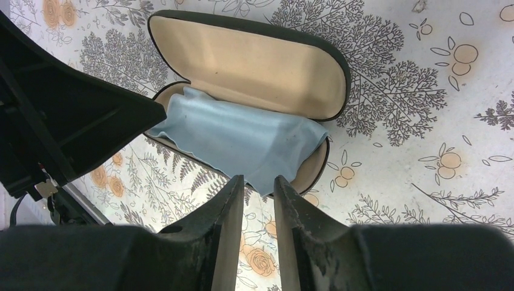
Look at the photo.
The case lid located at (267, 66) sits 8.5 cm from the gripper's fingertips.
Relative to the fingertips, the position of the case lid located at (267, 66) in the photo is higher.
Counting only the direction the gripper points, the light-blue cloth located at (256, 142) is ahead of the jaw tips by 4.5 cm.
